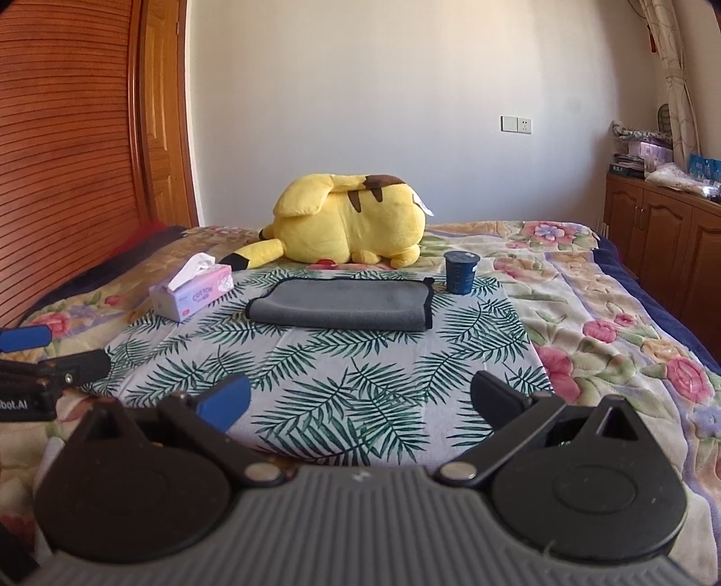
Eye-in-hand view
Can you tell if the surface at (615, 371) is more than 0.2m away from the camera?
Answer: yes
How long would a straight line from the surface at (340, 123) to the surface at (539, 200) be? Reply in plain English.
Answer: I get 1.14m.
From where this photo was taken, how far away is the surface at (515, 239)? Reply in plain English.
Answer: Somewhere near 0.92m.
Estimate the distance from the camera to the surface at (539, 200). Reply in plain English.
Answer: Close to 1.57m.
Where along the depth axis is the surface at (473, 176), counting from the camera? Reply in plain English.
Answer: 1.60m.
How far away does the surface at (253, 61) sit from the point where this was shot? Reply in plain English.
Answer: About 1.49m from the camera.
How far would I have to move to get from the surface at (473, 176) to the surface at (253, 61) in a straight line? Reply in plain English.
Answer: Just about 1.40m.
